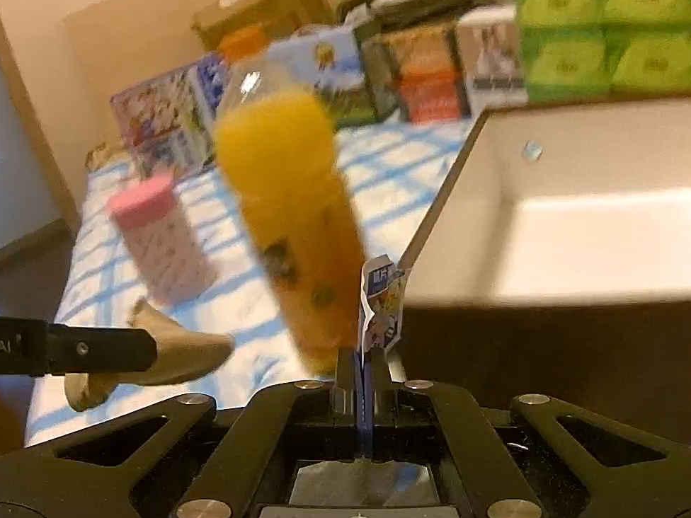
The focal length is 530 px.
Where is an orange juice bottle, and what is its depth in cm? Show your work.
Location: (275, 148)
Edge pixels: (248, 233), (347, 191)
Size in the image = √((347 - 248)² + (233 - 191)²) = 108 px
Physical size ≈ 7.8 cm
Depth = focal length · physical size / size in the image = 530 · 7.8 / 108 = 38.3 cm
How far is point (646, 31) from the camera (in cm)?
54.8
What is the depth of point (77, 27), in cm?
152.2
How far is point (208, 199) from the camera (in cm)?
90.9
